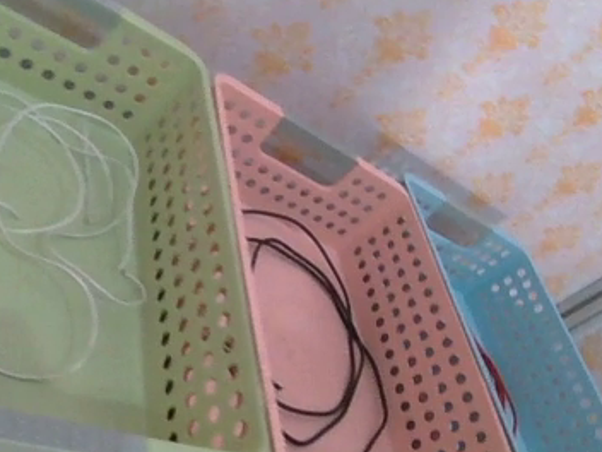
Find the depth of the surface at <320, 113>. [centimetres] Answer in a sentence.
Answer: From the look of it, the surface at <320, 113> is 58.3 centimeters from the camera.
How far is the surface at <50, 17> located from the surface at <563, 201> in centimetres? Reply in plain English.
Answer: Straight-line distance, the surface at <50, 17> to the surface at <563, 201>: 55.4 centimeters.
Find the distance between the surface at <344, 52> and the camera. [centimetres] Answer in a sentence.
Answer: In camera coordinates, the surface at <344, 52> has a depth of 54.4 centimeters.
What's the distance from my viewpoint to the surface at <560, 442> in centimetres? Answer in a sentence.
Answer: The z-distance from the camera to the surface at <560, 442> is 61.1 centimeters.
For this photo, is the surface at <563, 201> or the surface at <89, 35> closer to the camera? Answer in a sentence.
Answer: The surface at <563, 201> and the surface at <89, 35> differ in depth, and the closer of them is the surface at <89, 35>.
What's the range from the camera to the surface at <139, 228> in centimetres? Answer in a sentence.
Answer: Measured from the camera, the surface at <139, 228> is 42.3 centimeters away.
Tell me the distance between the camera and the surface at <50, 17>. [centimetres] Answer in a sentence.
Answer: The surface at <50, 17> sits 40.3 centimeters from the camera.
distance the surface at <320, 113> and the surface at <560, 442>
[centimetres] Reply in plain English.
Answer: Straight-line distance, the surface at <320, 113> to the surface at <560, 442>: 36.4 centimeters.
